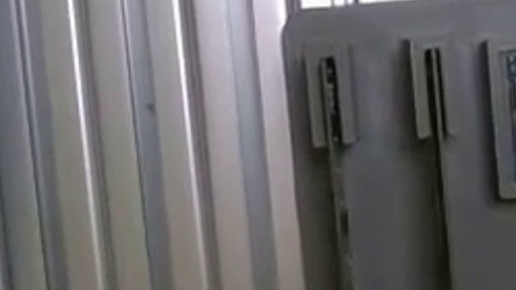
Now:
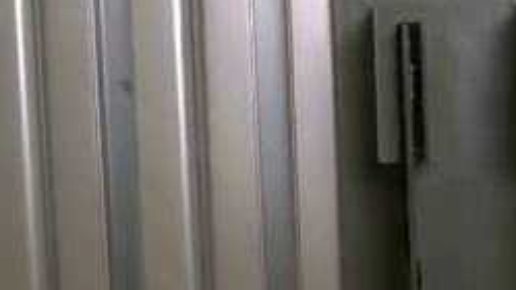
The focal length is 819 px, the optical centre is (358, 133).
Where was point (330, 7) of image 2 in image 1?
[282, 47]
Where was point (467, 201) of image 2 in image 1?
[378, 171]
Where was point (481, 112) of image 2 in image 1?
[384, 112]
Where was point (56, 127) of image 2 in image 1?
[106, 136]
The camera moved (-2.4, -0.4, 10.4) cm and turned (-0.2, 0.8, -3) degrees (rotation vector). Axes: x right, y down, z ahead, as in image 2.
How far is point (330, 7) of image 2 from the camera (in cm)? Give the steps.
In image 1: (282, 47)
Lens distortion: small
With the camera's turn undone = (282, 47) rotated by (0.2, -0.8, 3) degrees = (275, 40)
Shift in x = 275 - 330 = -55 px
Pixels from centre = 275 - 358 = -83 px
Depth = (focal length * move right - pixels from centre * move ahead) / shift = (819 * (-2.4) - (-83) * 10.4) / (-55) = (-1965.6 - (-863.2)) / (-55) = -1102.4 / (-55) = 20.0 cm
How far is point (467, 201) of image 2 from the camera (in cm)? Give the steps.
In image 1: (378, 171)
Lens distortion: small
With the camera's turn undone = (378, 171) rotated by (0.2, -0.8, 3) degrees = (365, 169)
Shift in x = 365 - 467 = -102 px
Pixels from centre = 365 - 358 = 7 px
Depth = (focal length * move right - pixels from centre * move ahead) / shift = (819 * (-2.4) - 7 * 10.4) / (-102) = (-1965.6 - 72.8) / (-102) = -2038.4 / (-102) = 20.0 cm
